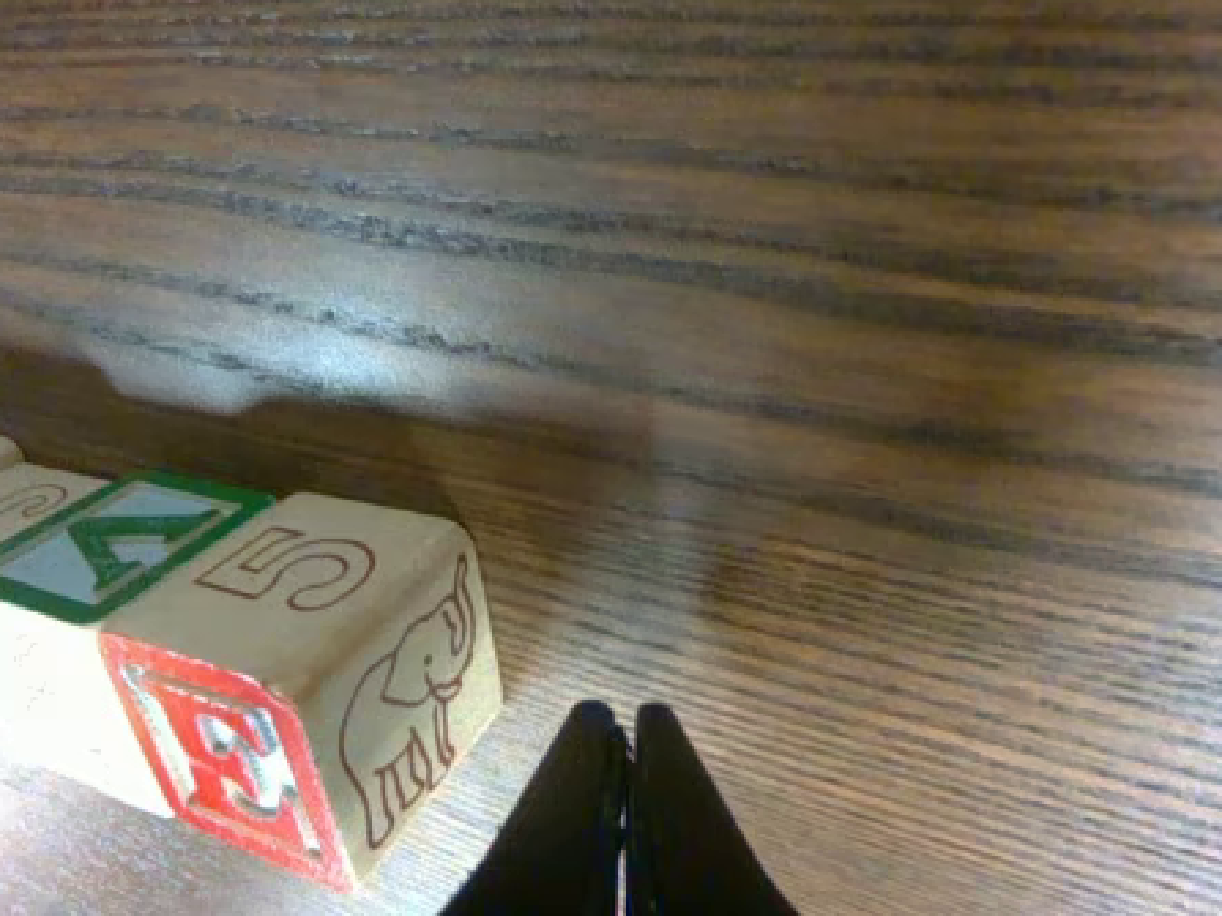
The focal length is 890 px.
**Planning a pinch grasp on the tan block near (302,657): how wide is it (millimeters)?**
43 millimeters

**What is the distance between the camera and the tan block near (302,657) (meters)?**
0.087 meters

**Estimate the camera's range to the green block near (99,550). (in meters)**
0.110 meters

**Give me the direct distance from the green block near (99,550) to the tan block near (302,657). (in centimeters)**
4.1 centimeters

